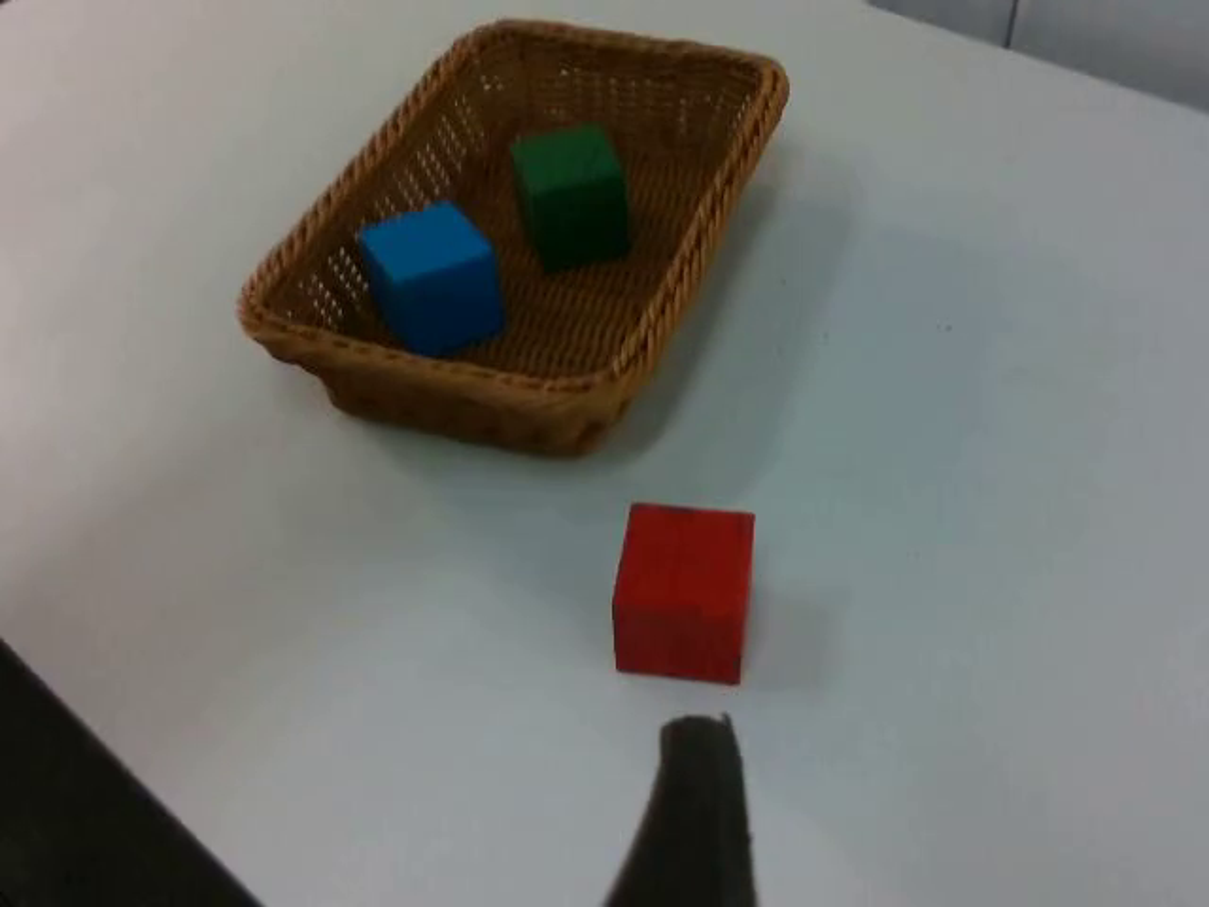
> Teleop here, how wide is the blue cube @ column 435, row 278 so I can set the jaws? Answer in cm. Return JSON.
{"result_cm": 6.3}
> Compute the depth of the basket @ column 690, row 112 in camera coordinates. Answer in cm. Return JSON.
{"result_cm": 66.4}
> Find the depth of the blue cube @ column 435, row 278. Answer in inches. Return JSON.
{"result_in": 21.1}
